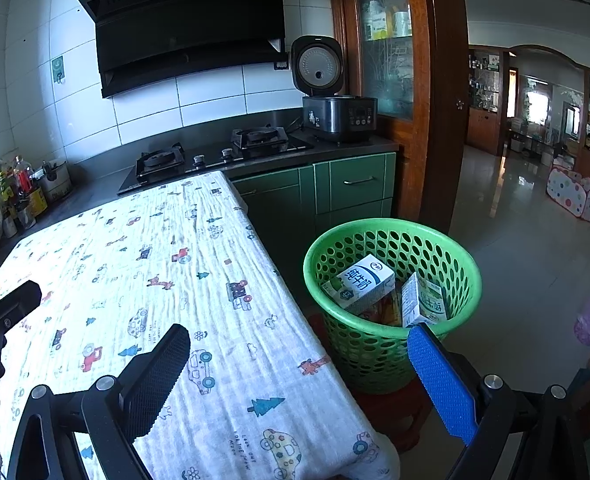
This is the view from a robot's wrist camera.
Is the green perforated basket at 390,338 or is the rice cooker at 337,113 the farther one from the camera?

the rice cooker

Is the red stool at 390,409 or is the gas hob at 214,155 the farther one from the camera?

the gas hob

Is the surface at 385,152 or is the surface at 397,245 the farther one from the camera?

the surface at 385,152

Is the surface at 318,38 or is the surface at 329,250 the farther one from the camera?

the surface at 318,38

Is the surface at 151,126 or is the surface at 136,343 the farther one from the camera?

the surface at 151,126

